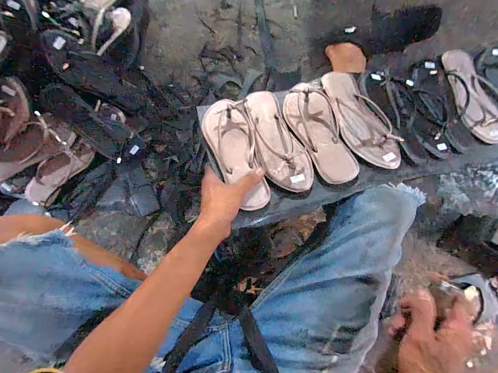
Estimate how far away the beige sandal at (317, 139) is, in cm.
46.4
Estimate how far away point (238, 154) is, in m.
0.434
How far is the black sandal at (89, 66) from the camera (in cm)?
60.6
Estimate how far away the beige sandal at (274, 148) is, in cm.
46.4
